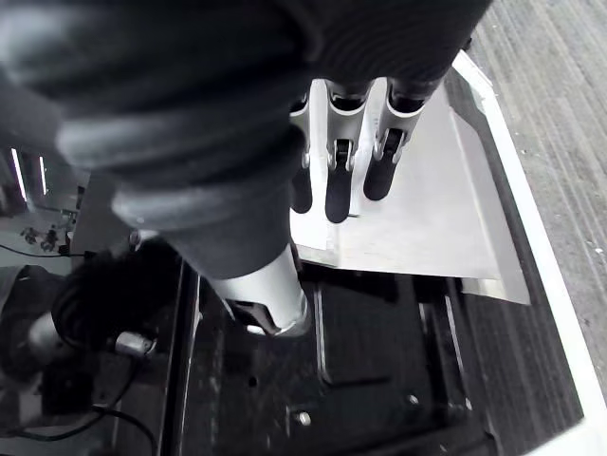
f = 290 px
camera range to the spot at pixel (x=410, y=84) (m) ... 0.10
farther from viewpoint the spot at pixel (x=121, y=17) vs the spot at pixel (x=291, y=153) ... spot at pixel (x=291, y=153)
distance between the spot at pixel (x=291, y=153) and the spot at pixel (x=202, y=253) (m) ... 0.03
